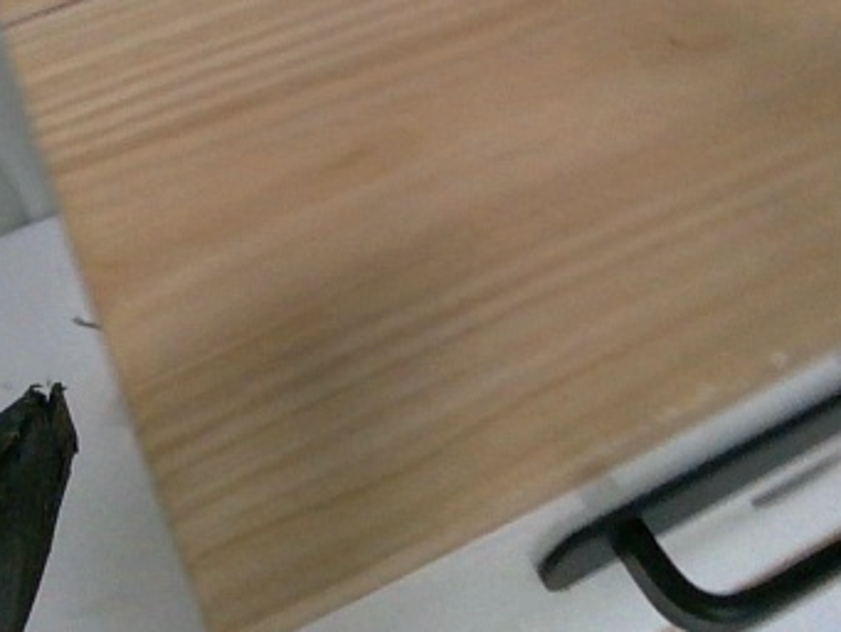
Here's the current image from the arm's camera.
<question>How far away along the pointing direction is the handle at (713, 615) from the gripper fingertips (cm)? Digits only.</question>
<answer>7.0</answer>
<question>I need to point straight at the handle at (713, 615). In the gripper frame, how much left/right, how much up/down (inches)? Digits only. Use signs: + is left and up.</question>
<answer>(-2.9, -5.1)</answer>
